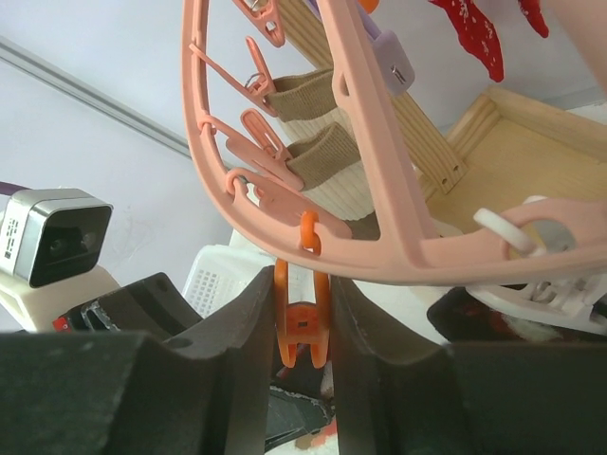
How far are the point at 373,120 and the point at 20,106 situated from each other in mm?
786

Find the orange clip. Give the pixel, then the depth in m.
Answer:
[303,327], 0.127 m

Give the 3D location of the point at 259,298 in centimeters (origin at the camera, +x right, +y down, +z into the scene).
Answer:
(-1.3, 1.9, 10.5)

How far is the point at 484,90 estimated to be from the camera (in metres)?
0.472

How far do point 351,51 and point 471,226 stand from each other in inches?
16.05

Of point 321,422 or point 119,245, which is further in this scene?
point 119,245

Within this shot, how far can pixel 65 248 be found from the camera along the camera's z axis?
0.593ft

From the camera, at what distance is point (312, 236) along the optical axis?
12.0cm

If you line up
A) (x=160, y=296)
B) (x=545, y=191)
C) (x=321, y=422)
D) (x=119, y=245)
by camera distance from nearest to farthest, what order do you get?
(x=321, y=422), (x=160, y=296), (x=545, y=191), (x=119, y=245)

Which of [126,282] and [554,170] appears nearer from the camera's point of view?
[554,170]

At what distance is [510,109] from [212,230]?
68.2 cm

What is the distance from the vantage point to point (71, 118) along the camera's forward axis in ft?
2.320

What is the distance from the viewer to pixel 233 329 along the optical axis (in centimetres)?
8.3

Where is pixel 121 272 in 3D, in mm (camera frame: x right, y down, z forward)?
(-379, 84, 761)

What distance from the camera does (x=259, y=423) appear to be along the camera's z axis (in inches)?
3.62

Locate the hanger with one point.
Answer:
[379,218]

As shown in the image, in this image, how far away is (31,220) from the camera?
0.165 m

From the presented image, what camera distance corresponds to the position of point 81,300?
18.5 cm

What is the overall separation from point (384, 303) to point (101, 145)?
0.631 meters
